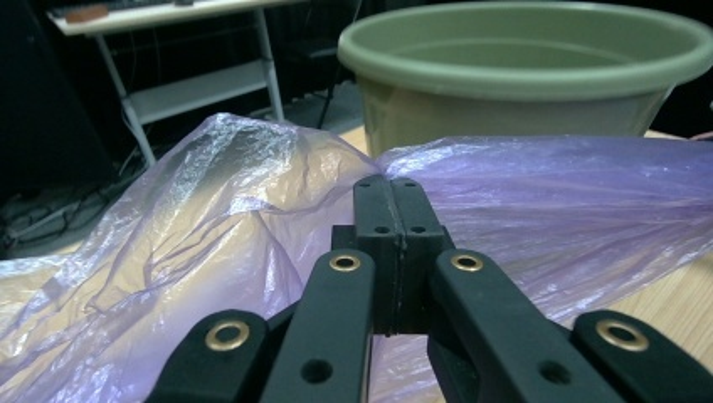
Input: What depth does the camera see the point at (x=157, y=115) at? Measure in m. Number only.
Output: 1.76
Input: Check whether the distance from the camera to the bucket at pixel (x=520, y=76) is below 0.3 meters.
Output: Yes.
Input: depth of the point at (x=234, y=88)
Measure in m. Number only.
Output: 2.00
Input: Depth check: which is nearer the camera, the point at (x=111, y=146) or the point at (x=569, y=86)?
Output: point at (x=569, y=86)
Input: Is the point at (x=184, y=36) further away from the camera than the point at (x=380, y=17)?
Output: Yes.
